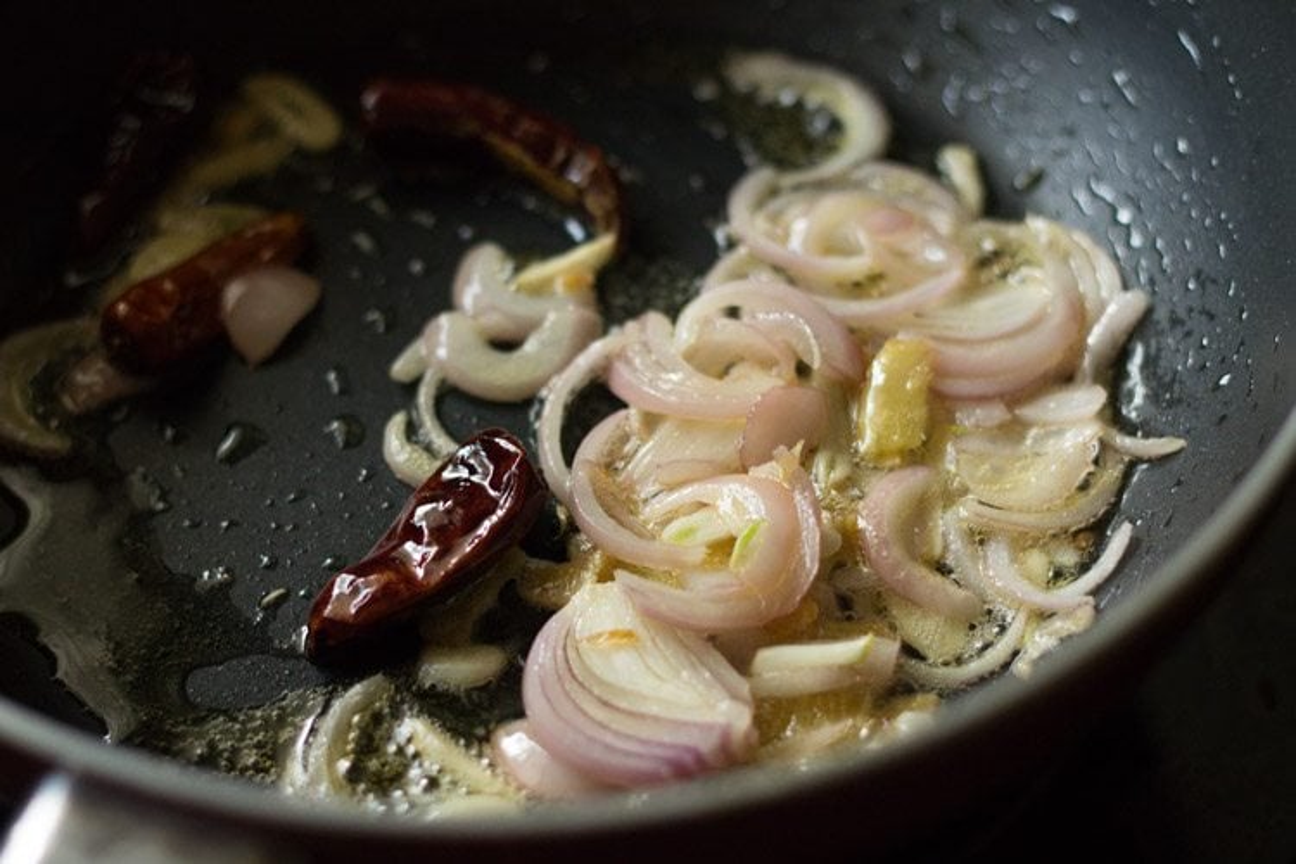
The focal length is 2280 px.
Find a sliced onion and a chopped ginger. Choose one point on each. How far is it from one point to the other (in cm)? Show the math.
Sliced onion: pixel (633, 695), depth ≈ 32.6 cm
Chopped ginger: pixel (895, 403), depth ≈ 36.5 cm
Gap in the image plane ≈ 5.9 cm
Depth gap = 36.5 − 32.6 = 3.9 cm
Straight-line distance = √(gap in the image plane² + depth gap²) = √(5.9² + 3.9²) = 7.1 cm
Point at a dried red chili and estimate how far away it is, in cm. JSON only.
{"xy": [503, 139], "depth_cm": 41.3}
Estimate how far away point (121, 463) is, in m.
0.375
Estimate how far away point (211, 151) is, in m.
0.425
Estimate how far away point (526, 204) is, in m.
0.413
